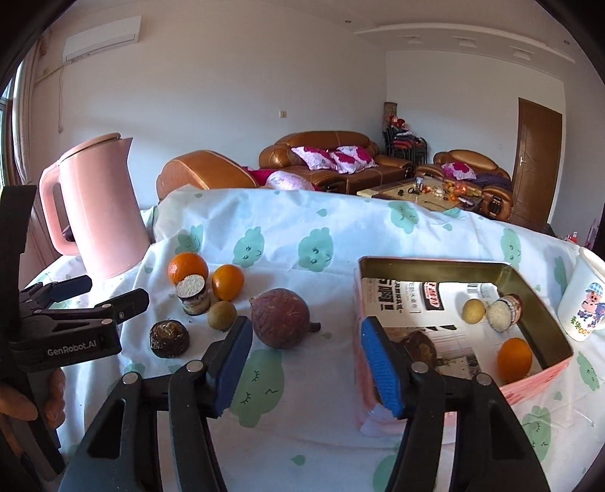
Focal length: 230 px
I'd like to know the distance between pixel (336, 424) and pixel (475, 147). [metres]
My estimate is 4.461 m.

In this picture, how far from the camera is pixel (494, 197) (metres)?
2.227 m or so.

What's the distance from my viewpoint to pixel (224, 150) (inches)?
Somewhere near 86.2 in.

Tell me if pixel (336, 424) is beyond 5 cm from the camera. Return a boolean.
True

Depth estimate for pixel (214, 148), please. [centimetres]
Depth: 211.0 cm.

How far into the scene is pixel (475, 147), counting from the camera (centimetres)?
Depth: 283.1 cm.

